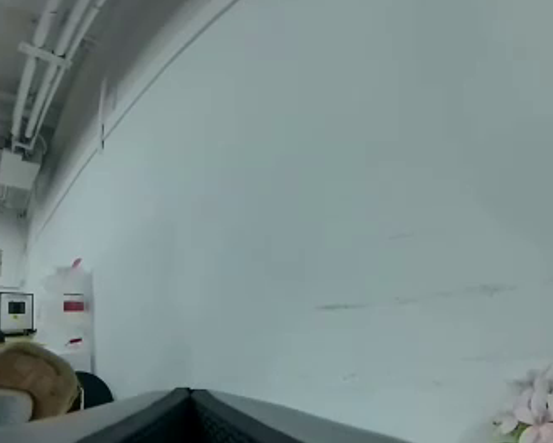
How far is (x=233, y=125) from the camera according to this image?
0.721 m

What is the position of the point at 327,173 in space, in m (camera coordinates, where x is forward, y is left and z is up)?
(0.547, -0.105, 0.098)

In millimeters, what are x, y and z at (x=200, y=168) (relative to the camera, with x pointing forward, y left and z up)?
(761, 225, 168)

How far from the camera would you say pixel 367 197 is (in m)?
0.496

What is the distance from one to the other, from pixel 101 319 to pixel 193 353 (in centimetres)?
69.1

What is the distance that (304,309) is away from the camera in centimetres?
50.3

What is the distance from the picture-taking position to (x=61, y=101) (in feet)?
6.905

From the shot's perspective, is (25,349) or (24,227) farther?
(24,227)

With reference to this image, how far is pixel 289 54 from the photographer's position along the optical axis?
2.177 feet

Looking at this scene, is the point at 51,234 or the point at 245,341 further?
the point at 51,234

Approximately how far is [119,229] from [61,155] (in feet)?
6.345

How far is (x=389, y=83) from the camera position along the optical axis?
51.4 centimetres

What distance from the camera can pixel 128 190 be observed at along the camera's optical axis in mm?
1005

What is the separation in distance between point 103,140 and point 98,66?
1.110m

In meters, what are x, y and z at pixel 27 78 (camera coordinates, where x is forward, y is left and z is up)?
(1.166, 1.612, 1.148)

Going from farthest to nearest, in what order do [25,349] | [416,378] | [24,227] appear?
[24,227] → [416,378] → [25,349]

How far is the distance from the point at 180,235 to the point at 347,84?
59.9cm

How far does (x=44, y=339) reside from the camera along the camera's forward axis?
32.68 inches

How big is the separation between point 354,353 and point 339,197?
29.2cm

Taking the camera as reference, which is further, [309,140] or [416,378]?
[309,140]

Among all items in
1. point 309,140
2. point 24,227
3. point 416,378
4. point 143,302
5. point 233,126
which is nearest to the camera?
point 416,378

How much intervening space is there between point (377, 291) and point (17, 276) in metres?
5.156

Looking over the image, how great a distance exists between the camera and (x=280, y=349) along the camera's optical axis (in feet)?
1.648
